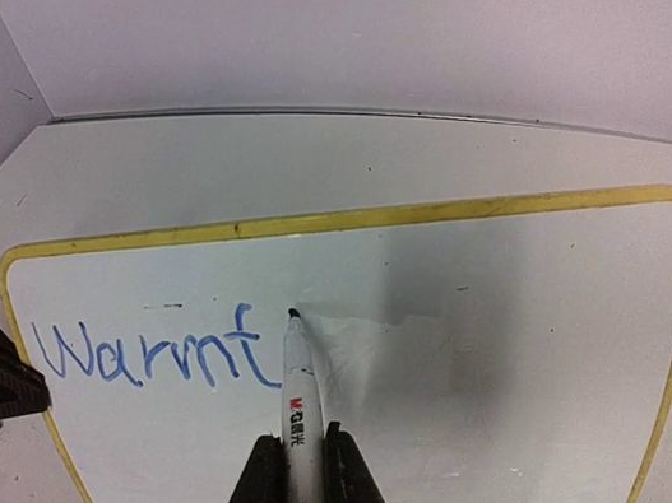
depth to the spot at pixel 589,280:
5.5 in
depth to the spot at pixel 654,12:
13.5 in
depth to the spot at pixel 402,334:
6.0 in
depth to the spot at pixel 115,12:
20.7 in
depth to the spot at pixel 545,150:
17.3 in
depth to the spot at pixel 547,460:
6.4 in
